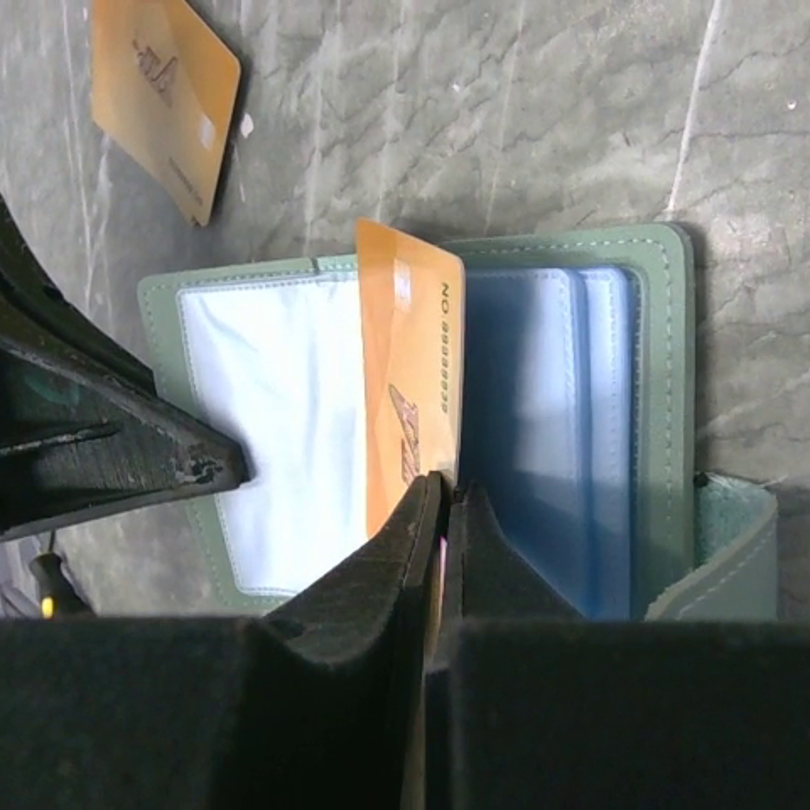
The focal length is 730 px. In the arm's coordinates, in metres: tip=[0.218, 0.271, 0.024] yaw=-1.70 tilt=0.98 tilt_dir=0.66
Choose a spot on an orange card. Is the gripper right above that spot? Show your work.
Orange card: at (409, 399)
Spot straight below the gripper: (502, 476)
Error right in the picture ≈ -0.012 m
Error up in the picture ≈ 0.018 m
Picture right, in the arm's axes = (cos(yaw), sin(yaw)) = (cos(-1.70), sin(-1.70)) = (-0.129, -0.992)
Picture up, in the arm's axes = (-sin(yaw), cos(yaw)) = (0.992, -0.129)
Move = error right × picture right + error up × picture up = -0.012 × (-0.129, -0.992) + 0.018 × (0.992, -0.129) = (0.019, 0.010) m
Goal = tip + move = (0.218, 0.271) + (0.019, 0.010) = (0.237, 0.281) m
Length of the move = √(0.019² + 0.010²) = 0.021 m
Lined up (within 0.02 m)? 0.021 ≥ 0.02, so no
